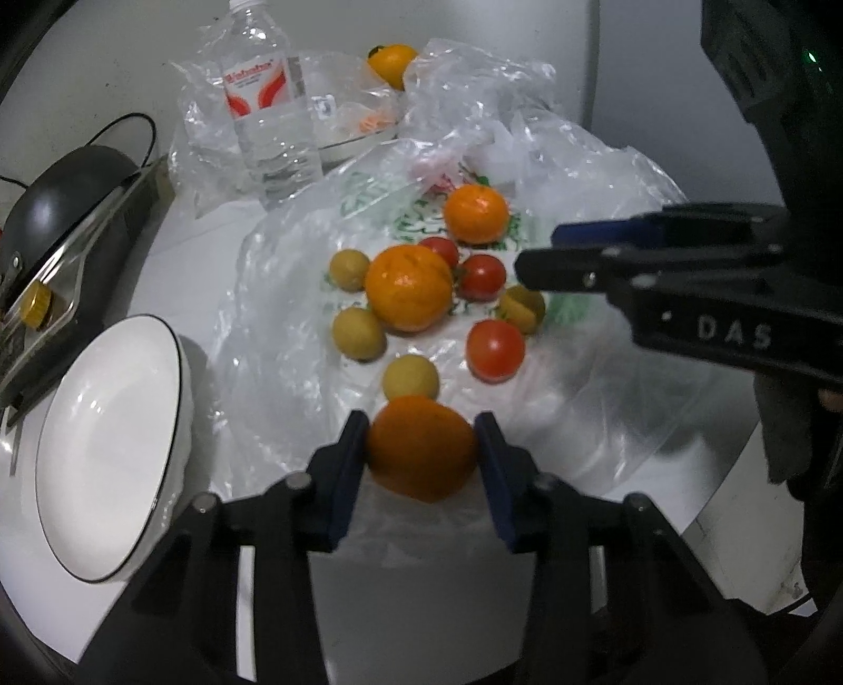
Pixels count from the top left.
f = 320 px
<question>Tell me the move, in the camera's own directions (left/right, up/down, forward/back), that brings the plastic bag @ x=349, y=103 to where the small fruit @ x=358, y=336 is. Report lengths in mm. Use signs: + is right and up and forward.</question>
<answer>[+53, -274, -148]</answer>
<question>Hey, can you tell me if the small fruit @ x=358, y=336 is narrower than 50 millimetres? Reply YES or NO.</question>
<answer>YES</answer>
